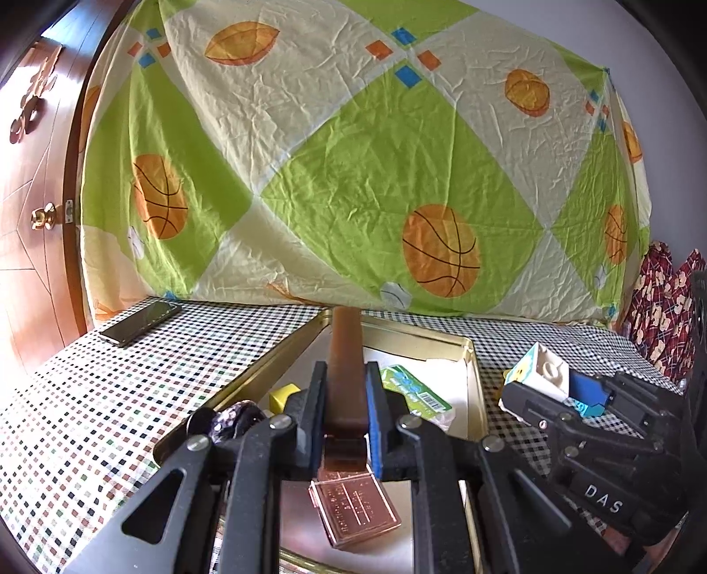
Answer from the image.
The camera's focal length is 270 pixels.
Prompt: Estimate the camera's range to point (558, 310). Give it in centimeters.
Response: About 47.5 centimeters.

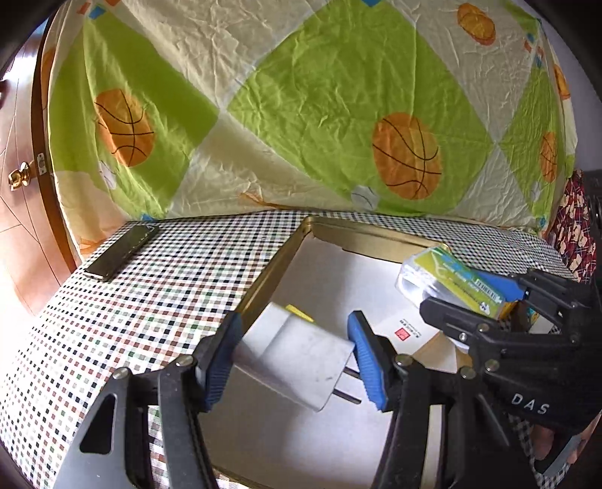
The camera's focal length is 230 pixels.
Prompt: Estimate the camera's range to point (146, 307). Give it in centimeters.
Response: About 21.8 centimeters.

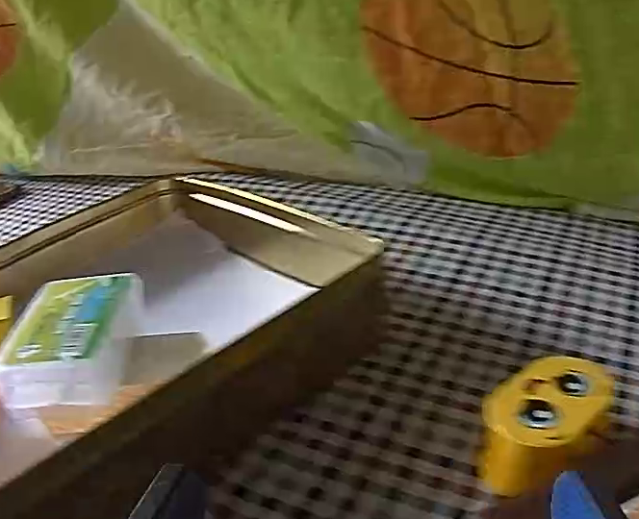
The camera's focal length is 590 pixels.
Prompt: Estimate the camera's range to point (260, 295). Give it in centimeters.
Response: About 34.2 centimeters.

